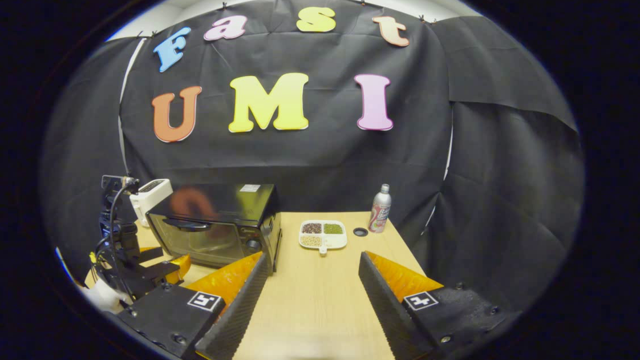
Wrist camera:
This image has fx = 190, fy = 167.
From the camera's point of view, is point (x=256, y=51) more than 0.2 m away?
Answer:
yes
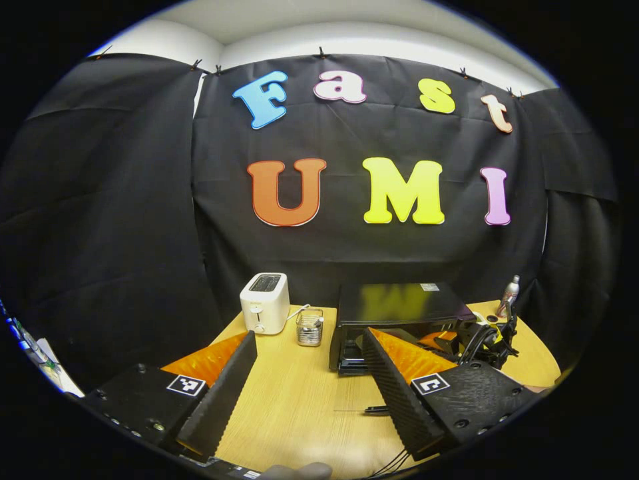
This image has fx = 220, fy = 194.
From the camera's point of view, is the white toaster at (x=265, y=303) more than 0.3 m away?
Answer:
yes
